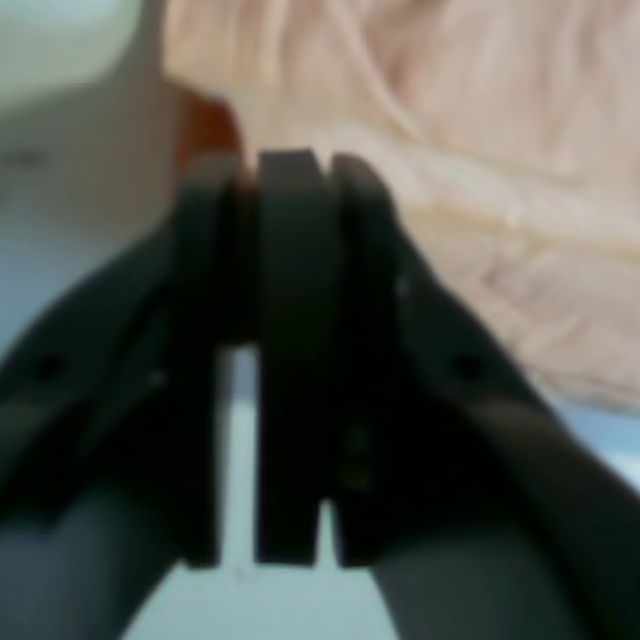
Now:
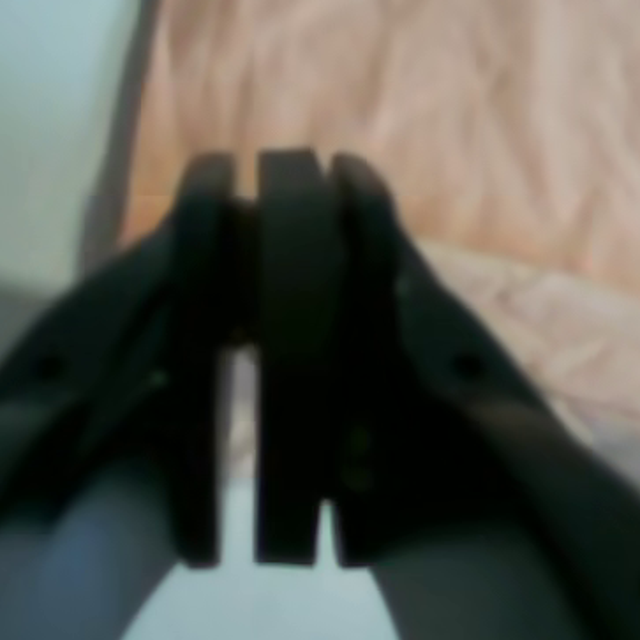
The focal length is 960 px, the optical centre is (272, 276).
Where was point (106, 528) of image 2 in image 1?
on the gripper
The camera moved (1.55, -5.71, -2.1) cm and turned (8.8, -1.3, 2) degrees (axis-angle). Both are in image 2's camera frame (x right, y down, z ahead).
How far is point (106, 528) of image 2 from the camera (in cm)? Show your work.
Match in image 1: it moves with the camera, so can't triangulate
Depth: about 8.9 cm
